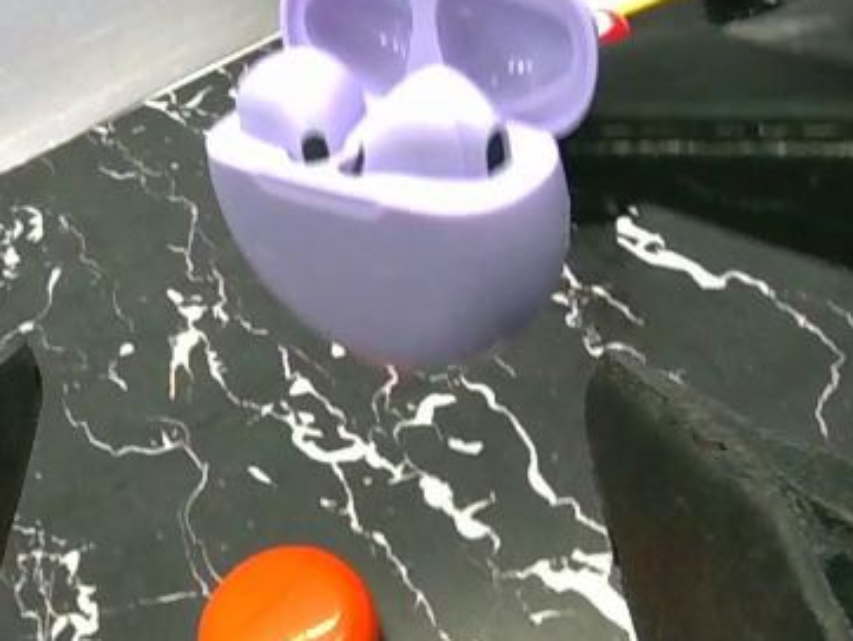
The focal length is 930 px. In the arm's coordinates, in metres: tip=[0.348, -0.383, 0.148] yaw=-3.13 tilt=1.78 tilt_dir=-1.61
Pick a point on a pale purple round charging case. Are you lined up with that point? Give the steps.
Pale purple round charging case: at (415, 269)
Where the gripper would land if lowered straight down: (306, 375)
Gap right in the image ≈ 0.022 m
Gap up in the image ≈ -0.024 m, ignoring height (the point only appears above the landing spot because of the viewpoint)
Image right, in the arm's axes = (cos(yaw), sin(yaw)) = (cos(-3.13), sin(-3.13)) = (-1.000, -0.012)
Image up, in the arm's axes = (-sin(yaw), cos(yaw)) = (0.012, -1.000)
Move = gap right × image right + gap up × image up = 0.022 × (-1.000, -0.012) + (-0.024) × (0.012, -1.000) = (-0.022, 0.024) m
Goal = tip + move = (0.348, -0.383) + (-0.022, 0.024) = (0.326, -0.359) m
Length of the move = √((-0.022)² + 0.024²) = 0.033 m
Lined up (within 0.02 m)? 0.033 ≥ 0.02, so no
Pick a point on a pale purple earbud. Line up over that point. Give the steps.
Pale purple earbud: at (300, 100)
Where the gripper would land if lowered straight down: (306, 375)
Gap right in the image ≈ 0.012 m
Gap up in the image ≈ -0.006 m, ignoring height (the point only appears above the landing spot because of the viewpoint)
Image right, in the arm's axes = (cos(yaw), sin(yaw)) = (cos(-3.13), sin(-3.13)) = (-1.000, -0.012)
Image up, in the arm's axes = (-sin(yaw), cos(yaw)) = (0.012, -1.000)
Move = gap right × image right + gap up × image up = 0.012 × (-1.000, -0.012) + (-0.006) × (0.012, -1.000) = (-0.012, 0.006) m
Goal = tip + move = (0.348, -0.383) + (-0.012, 0.006) = (0.336, -0.377) m
Length of the move = √((-0.012)² + 0.006²) = 0.013 m
Lined up already (within 0.02 m)? 0.013 < 0.02, so yes
